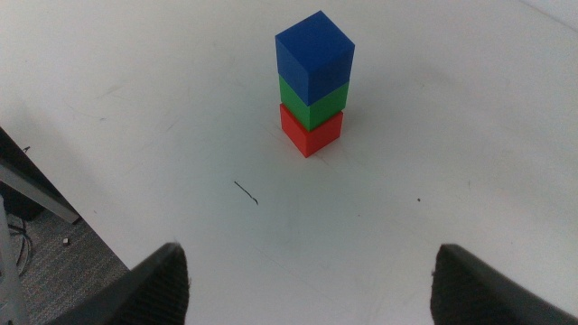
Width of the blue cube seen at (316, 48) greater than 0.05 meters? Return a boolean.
true
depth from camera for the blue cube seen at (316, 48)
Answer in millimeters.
346 millimeters.
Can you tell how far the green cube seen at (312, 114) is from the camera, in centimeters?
About 39.1 centimeters.
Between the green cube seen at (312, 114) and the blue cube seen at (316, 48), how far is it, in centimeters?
My estimate is 6.7 centimeters.
